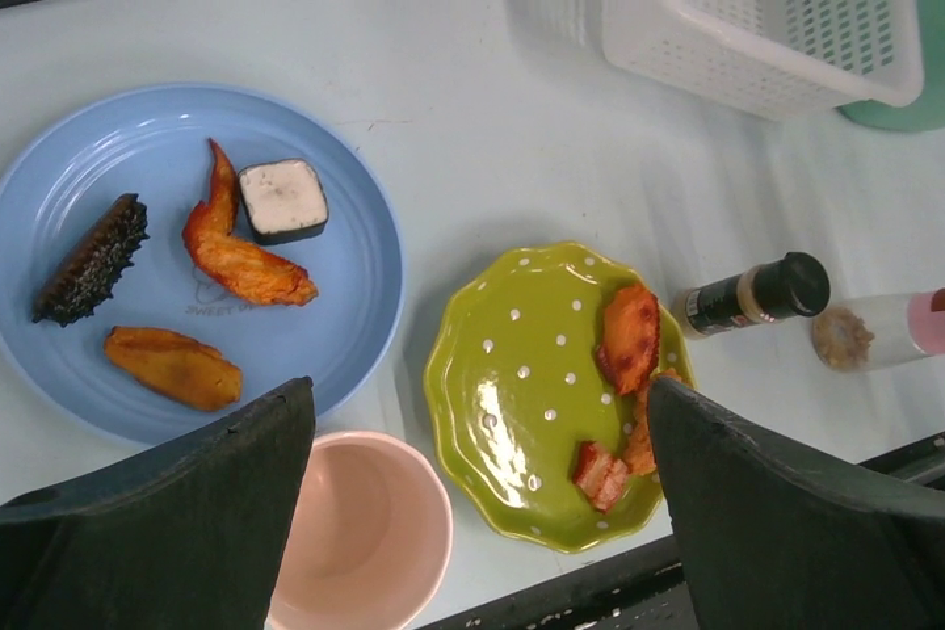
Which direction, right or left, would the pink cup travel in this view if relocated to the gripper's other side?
Right.
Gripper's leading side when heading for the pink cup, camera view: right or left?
Left.
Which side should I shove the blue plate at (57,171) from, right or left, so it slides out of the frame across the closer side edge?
Right.
